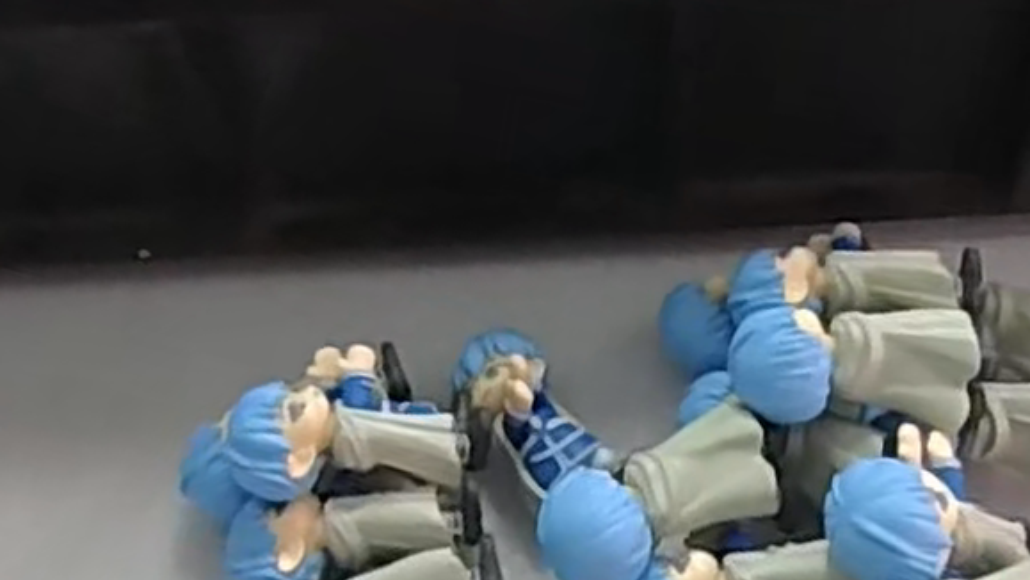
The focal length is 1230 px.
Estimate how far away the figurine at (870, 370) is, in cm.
29.5
